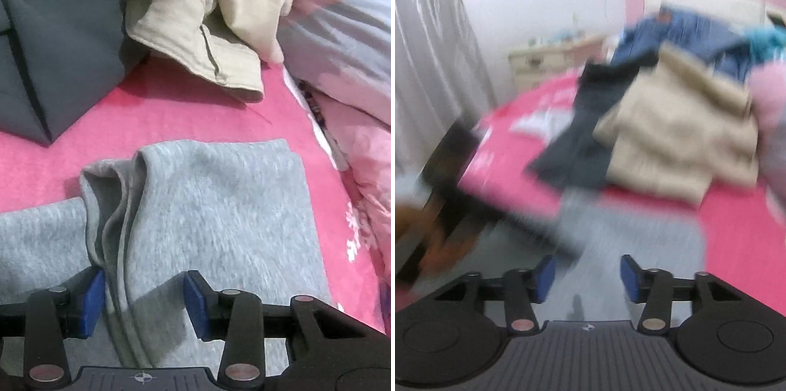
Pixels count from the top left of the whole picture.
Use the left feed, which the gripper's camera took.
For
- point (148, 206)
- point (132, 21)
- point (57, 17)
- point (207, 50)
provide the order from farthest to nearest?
point (207, 50) > point (132, 21) > point (57, 17) > point (148, 206)

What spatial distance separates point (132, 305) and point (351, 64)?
0.369 meters

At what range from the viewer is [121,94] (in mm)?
199

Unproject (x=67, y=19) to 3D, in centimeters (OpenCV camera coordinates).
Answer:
(-6.9, -10.1, 15.8)

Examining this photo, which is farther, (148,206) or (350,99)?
(350,99)

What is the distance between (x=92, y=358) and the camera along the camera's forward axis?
4.98 inches

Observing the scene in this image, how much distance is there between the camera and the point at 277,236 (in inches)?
8.77

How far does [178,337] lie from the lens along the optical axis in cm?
14.6

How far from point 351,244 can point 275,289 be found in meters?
0.242

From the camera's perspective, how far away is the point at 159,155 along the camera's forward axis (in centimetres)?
13.2

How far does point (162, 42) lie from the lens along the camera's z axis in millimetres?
172

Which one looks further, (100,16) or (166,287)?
(100,16)

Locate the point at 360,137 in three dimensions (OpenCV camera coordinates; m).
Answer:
(0.224, -0.078, 0.405)

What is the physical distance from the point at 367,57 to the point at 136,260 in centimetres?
36.4

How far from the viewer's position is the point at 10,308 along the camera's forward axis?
7.9 cm

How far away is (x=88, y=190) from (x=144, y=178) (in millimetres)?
30

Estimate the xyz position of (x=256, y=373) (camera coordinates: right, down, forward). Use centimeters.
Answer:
(1.4, 3.8, 6.4)

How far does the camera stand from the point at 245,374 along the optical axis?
6.3 cm

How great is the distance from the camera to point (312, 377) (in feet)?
0.197

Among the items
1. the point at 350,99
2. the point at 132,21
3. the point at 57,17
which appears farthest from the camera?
the point at 350,99

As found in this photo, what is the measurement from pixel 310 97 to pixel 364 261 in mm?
239

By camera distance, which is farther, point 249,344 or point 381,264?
point 381,264

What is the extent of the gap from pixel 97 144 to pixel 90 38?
0.208 ft
